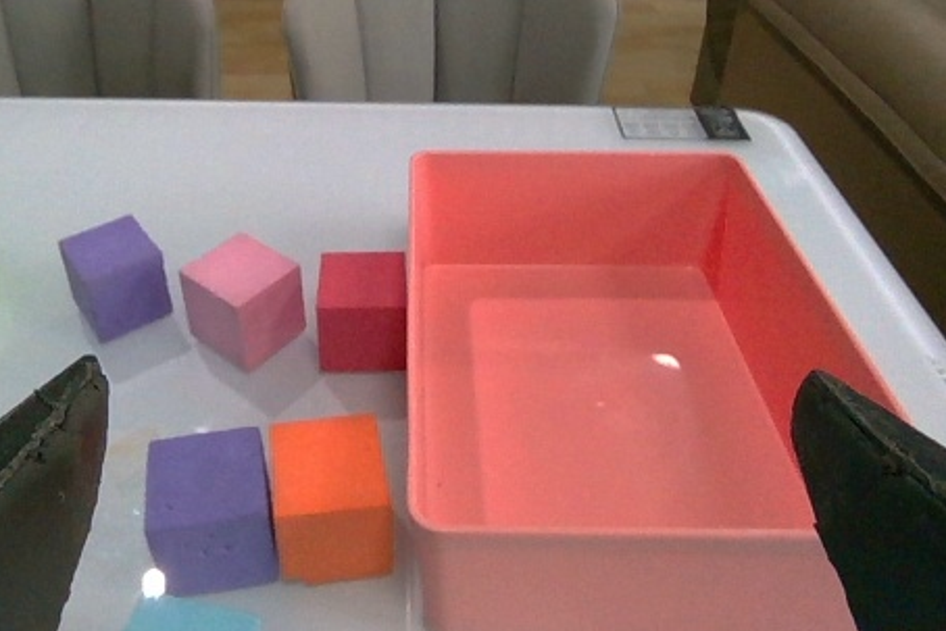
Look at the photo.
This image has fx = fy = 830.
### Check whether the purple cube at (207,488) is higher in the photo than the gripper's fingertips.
no

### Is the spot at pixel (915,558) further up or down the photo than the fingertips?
down

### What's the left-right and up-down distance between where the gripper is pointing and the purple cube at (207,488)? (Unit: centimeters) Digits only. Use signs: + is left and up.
+9.9, -27.2

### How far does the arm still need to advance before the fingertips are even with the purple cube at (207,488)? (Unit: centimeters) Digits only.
22.3

